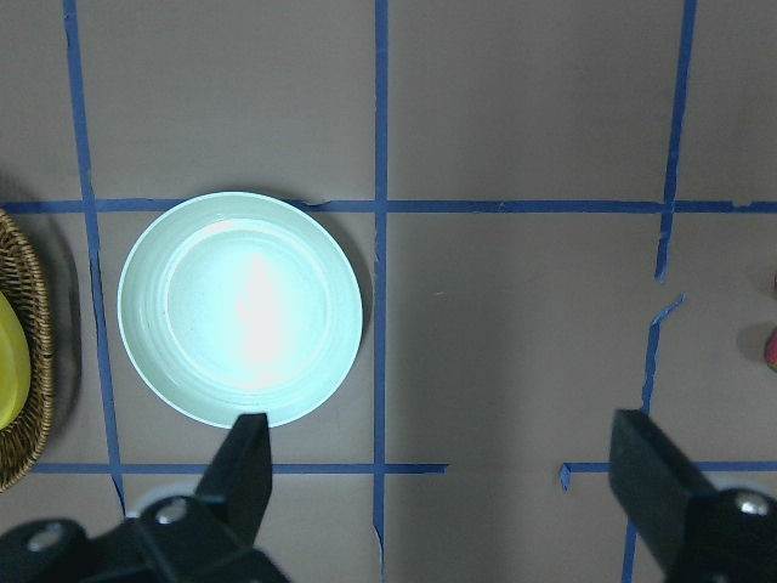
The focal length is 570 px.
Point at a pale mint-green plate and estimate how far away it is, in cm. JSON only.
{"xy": [240, 300], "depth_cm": 47.1}
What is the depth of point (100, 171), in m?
0.454
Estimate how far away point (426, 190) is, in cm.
46.1
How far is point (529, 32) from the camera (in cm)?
43.7
